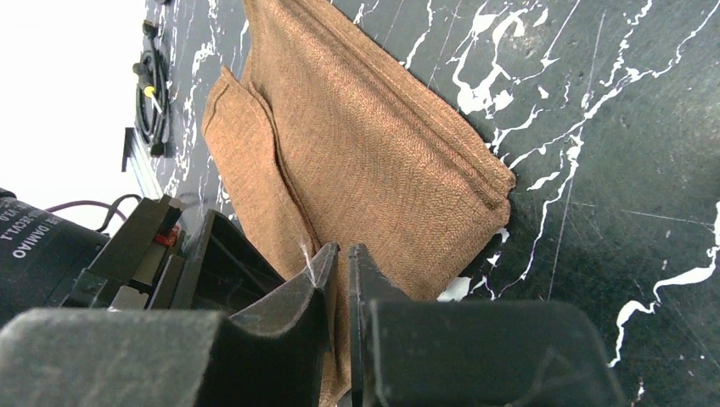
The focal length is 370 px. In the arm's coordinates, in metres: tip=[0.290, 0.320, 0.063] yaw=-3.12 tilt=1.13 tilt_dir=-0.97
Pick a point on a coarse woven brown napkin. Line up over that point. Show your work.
Coarse woven brown napkin: pixel (356, 164)
Spot straight below the gripper: (403, 243)
Error right in the image ≈ -0.032 m
Error up in the image ≈ 0.040 m
Image right, in the arm's axes = (cos(yaw), sin(yaw)) = (cos(-3.12), sin(-3.12)) = (-1.000, -0.022)
Image up, in the arm's axes = (-sin(yaw), cos(yaw)) = (0.022, -1.000)
Move = error right × image right + error up × image up = -0.032 × (-1.000, -0.022) + 0.040 × (0.022, -1.000) = (0.033, -0.039) m
Target = tip + move = (0.290, 0.320) + (0.033, -0.039) = (0.323, 0.281) m
Distance to move = √(0.033² + (-0.039)²) = 0.051 m
Lined up already (within 0.02 m)? 0.051 ≥ 0.02, so no
